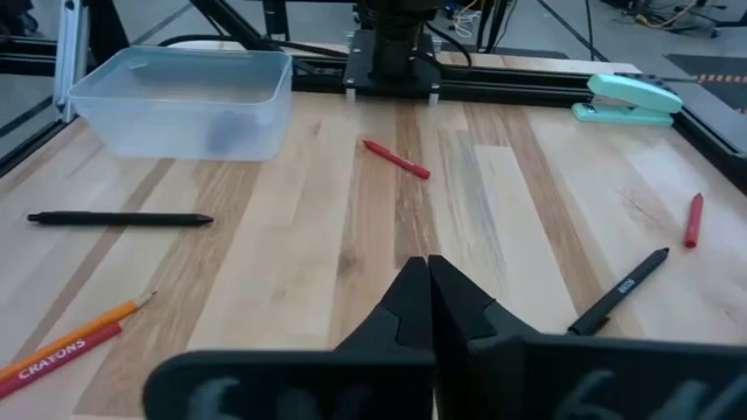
**Determine if the green stapler seen at (632, 103) sits right or left of the black pen seen at (48, 217) in the picture.**
right

**I need the pencil seen at (110, 316) at the green stapler seen at (632, 103). Do I move it left or right in the picture?**
right

**The green stapler seen at (632, 103) wider than 90 millimeters?**
no

**Looking at the pencil seen at (110, 316), would the green stapler seen at (632, 103) have to come closer to the camera or go farther from it to end up there?**
closer

